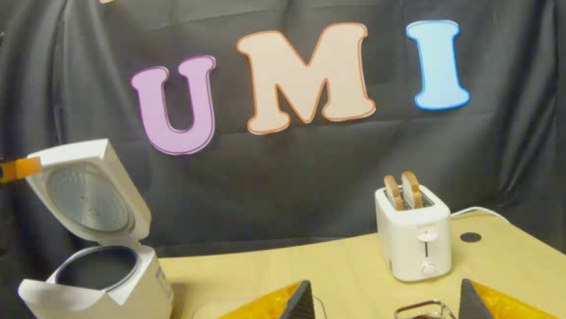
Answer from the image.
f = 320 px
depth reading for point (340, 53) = 32.3 in
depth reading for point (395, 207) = 23.1 in
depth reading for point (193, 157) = 35.9 in
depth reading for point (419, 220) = 19.9 in
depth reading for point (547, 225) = 29.8 in
